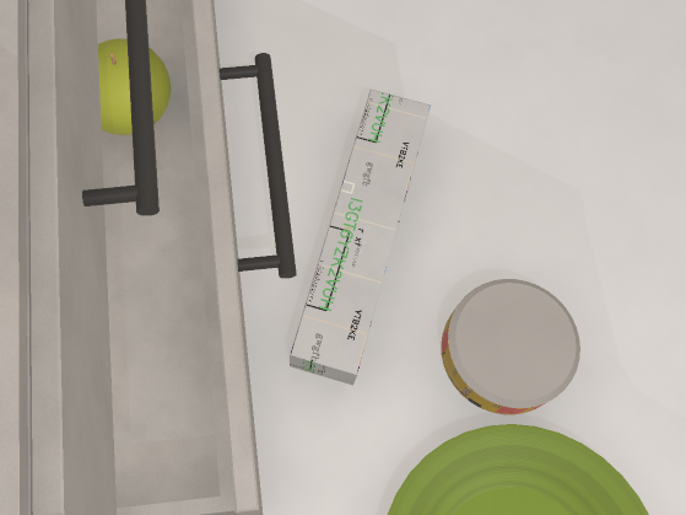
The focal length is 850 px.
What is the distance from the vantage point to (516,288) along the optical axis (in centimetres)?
56.6

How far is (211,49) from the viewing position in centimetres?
51.2

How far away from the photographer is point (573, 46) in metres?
0.671

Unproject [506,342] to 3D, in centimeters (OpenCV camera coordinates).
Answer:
(10.4, 5.4, 55.3)

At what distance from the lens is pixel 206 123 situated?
49.6 centimetres

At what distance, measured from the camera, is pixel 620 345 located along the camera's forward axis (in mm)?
594

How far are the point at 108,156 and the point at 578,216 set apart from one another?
1.114 feet

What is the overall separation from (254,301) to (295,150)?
0.119m

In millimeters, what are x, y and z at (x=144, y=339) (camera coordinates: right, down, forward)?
(-131, 54, 558)

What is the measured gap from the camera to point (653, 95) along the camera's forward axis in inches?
26.04

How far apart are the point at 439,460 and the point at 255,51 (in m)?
0.332

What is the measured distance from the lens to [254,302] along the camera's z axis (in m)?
0.587

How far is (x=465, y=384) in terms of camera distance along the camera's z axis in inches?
21.61

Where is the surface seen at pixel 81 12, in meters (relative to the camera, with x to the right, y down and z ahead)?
(-0.139, -0.130, 0.446)

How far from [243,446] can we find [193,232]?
0.637ft

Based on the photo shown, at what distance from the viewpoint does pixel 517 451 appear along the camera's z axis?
21.71 inches
